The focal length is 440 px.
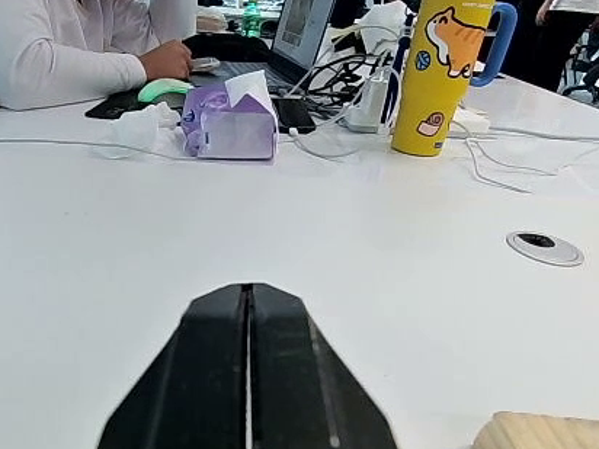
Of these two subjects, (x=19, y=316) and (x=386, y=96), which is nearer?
(x=19, y=316)

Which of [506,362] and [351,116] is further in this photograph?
[351,116]

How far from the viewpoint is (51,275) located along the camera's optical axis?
10.85 inches

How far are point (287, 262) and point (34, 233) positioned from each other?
199mm

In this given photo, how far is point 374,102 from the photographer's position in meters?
0.69

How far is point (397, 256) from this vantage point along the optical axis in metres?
0.36

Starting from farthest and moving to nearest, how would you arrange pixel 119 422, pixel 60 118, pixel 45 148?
pixel 60 118 > pixel 45 148 > pixel 119 422

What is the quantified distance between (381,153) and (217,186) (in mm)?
270

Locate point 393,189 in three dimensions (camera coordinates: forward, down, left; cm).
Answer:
(50.7, -3.7, -10.1)

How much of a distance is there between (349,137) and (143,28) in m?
0.72

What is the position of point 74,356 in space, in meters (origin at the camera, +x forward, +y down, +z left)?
(0.215, 0.070, 0.119)

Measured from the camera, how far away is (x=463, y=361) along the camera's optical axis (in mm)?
257

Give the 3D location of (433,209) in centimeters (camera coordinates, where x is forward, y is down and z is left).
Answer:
(46.5, -1.3, -13.2)

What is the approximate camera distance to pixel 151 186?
17.00 inches

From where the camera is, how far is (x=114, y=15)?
41.03 inches

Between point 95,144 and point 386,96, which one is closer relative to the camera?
point 95,144

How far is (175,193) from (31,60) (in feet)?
1.28

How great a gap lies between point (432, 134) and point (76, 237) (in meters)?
0.48

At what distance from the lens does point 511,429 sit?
18.8 cm

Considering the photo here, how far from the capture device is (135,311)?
0.26 m

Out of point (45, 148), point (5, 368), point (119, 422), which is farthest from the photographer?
point (45, 148)

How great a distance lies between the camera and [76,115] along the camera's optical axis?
636 millimetres

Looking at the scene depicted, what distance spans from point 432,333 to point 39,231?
0.969 feet
